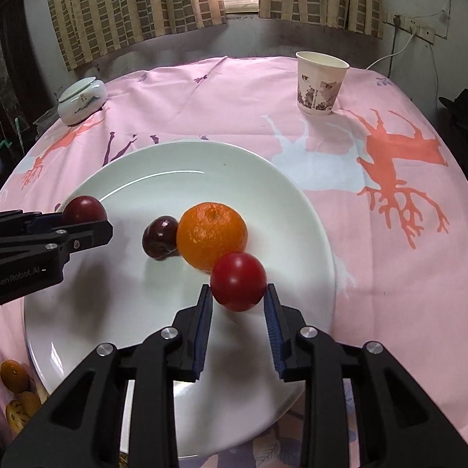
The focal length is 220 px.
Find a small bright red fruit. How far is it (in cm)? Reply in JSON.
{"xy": [238, 281], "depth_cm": 10.7}
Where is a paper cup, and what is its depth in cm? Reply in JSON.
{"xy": [318, 86], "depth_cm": 22.2}
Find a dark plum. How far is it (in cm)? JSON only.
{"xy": [159, 237], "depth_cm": 14.8}
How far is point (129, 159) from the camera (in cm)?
19.5
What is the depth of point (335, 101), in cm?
27.7
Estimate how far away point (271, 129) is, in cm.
24.8
